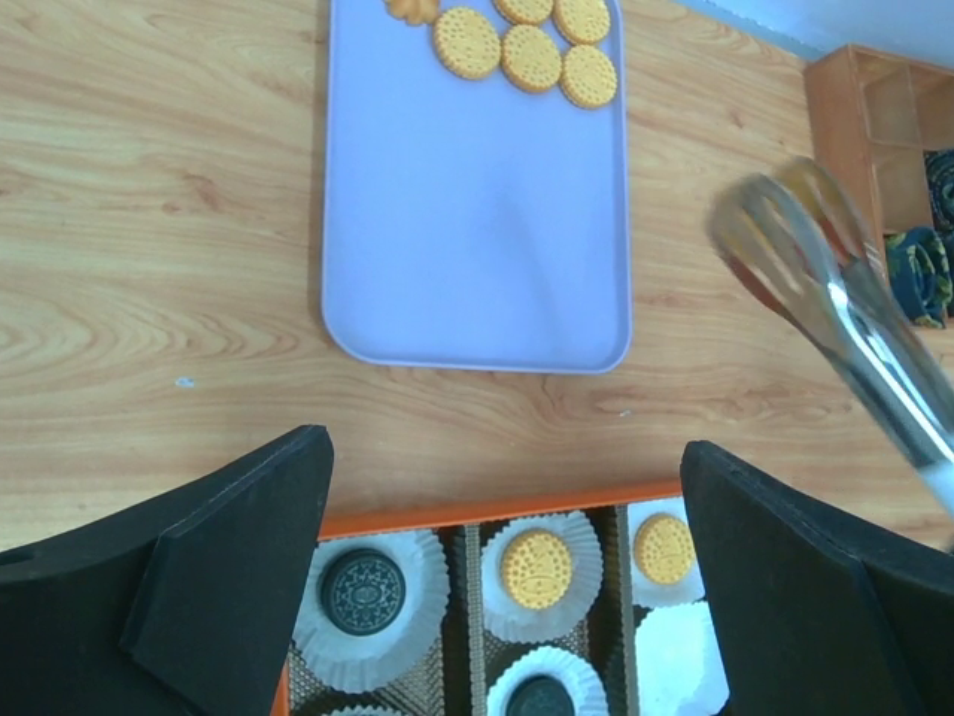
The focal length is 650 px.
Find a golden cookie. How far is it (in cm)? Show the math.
Position in the image: (532, 560)
Edge pixels: (536, 530), (536, 609)
Size in the image = 609 − 530 = 79 px
Actual size ≈ 4.9 cm
Depth = focal length × actual size / size in the image = 650 × 4.9 / 79 = 40.3 cm
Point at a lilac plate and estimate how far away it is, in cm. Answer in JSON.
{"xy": [476, 282], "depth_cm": 42.4}
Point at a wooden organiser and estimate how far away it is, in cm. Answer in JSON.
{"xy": [898, 108], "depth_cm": 62.4}
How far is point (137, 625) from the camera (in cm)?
7.3
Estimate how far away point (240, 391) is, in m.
0.353
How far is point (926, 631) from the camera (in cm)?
6.1
